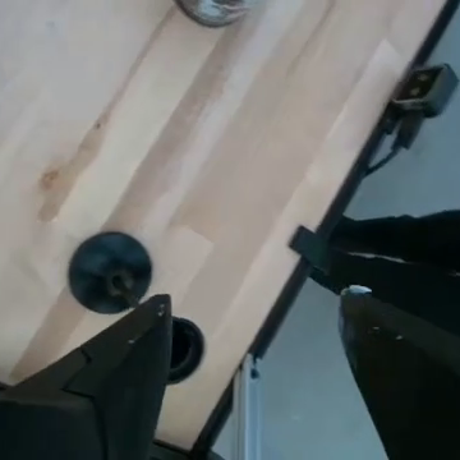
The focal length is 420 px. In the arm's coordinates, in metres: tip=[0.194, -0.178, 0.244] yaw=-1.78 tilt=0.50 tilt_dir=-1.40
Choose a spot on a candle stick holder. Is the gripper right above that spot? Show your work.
Candle stick holder: at (110, 270)
Where the gripper would land: (85, 210)
Offset right in the image ≈ 0.015 m
Offset up in the image ≈ -0.049 m
Image right, in the arm's axes = (cos(yaw), sin(yaw)) = (cos(-1.78), sin(-1.78)) = (-0.208, -0.978)
Image up, in the arm's axes = (-sin(yaw), cos(yaw)) = (0.978, -0.208)
Move = offset right × image right + offset up × image up = 0.015 × (-0.208, -0.978) + (-0.049) × (0.978, -0.208) = (-0.051, -0.004) m
Goal = tip + move = (0.194, -0.178) + (-0.051, -0.004) = (0.143, -0.182) m
Distance to move = √((-0.051)² + (-0.004)²) = 0.051 m
Lined up (within 0.02 m)? 0.051 ≥ 0.02, so no
